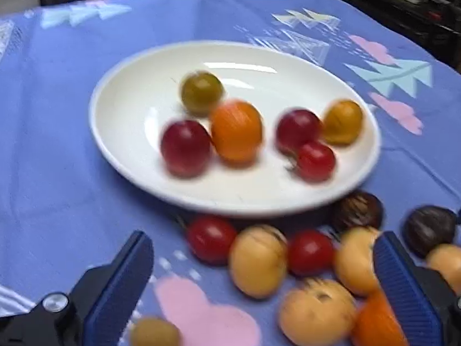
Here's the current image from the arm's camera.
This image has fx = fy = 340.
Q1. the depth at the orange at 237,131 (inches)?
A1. 9.9 in.

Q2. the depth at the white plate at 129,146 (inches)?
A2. 10.4 in.

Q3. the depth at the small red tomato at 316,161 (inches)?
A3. 10.1 in.

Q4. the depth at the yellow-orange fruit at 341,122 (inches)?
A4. 11.6 in.

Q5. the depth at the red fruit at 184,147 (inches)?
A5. 9.3 in.

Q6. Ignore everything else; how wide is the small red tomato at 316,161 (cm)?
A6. 3.2 cm.

